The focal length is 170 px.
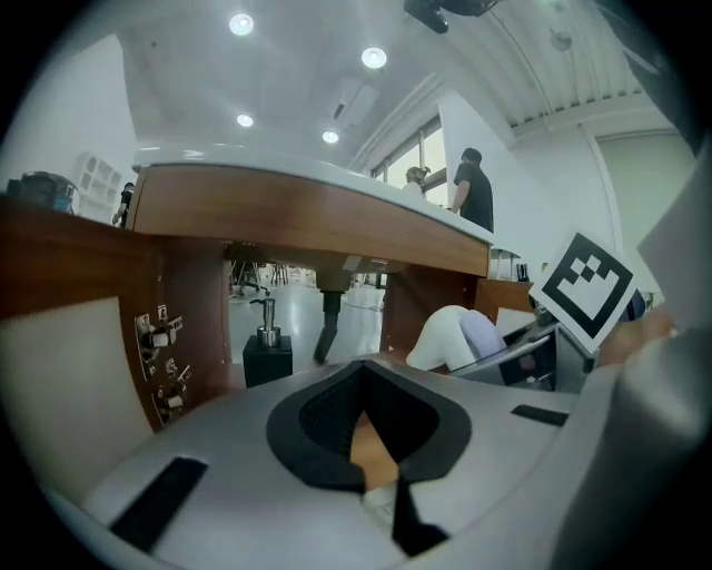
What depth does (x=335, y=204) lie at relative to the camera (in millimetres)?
170

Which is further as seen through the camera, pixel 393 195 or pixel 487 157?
pixel 487 157

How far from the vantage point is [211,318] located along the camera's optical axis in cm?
31.5

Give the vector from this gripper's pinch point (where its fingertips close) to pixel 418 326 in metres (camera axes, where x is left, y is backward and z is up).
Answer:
(-0.182, -0.390, -0.089)

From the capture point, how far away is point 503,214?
1.78 metres

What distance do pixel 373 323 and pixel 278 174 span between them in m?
1.39

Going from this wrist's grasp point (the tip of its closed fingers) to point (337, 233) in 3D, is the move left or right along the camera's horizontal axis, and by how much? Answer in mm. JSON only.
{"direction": "left", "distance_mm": 30}

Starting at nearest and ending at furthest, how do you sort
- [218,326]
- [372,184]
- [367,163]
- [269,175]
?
[269,175] → [372,184] → [218,326] → [367,163]

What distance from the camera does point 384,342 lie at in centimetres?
65.0

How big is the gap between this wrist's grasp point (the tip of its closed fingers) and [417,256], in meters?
0.16

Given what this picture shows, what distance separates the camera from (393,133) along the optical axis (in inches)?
152.89

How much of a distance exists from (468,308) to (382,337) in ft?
1.29

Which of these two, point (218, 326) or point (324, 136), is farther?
point (324, 136)

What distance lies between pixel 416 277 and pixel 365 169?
685.2 cm

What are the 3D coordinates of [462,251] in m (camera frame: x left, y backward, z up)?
(-0.186, -0.270, 0.054)

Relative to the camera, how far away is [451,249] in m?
0.26

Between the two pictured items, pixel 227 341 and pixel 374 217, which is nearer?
pixel 374 217

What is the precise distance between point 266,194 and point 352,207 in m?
0.09

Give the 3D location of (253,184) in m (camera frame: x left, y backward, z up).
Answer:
(0.101, -0.133, 0.094)

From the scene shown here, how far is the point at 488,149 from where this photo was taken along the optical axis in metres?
1.79

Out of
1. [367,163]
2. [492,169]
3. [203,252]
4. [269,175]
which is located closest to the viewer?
[269,175]

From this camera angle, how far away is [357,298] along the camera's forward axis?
267.0cm

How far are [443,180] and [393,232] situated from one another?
3.90m

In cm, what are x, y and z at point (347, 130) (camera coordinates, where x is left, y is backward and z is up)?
(34.6, -441.1, 495.1)

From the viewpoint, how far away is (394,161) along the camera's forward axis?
4.64 meters

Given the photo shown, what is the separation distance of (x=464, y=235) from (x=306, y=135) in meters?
6.97

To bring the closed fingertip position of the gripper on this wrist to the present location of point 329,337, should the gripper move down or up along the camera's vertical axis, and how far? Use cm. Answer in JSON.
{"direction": "down", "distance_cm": 7.7}
